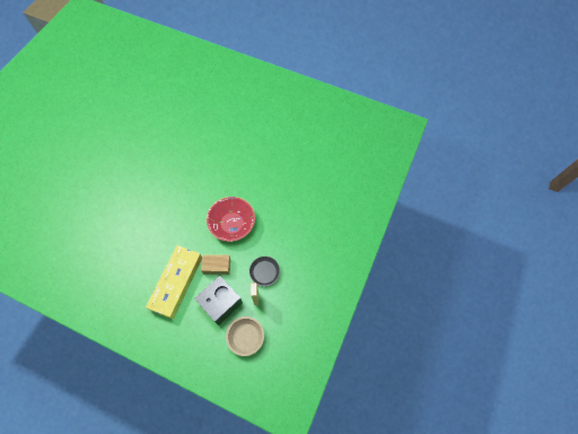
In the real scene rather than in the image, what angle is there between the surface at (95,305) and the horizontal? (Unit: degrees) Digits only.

0

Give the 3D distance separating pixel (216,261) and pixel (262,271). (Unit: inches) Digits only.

4.2

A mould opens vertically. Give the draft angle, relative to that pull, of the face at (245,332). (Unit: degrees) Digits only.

90

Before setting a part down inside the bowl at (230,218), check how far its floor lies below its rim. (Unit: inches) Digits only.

1.1

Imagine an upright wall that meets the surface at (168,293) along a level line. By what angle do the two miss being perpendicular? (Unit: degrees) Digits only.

0

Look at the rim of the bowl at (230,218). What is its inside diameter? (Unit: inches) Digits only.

4.1

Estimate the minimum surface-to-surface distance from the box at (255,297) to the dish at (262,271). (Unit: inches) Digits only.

0.6

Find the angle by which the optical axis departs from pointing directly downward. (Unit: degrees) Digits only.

24

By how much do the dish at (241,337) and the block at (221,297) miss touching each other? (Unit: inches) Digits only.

0.8

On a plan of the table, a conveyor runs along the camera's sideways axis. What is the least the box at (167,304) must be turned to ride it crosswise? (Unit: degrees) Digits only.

19

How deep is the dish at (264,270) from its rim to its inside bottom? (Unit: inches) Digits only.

0.4

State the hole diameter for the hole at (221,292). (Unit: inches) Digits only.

1.2

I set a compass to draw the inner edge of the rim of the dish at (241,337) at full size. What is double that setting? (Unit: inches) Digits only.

2.8

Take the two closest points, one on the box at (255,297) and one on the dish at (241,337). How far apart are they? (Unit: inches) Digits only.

1.2

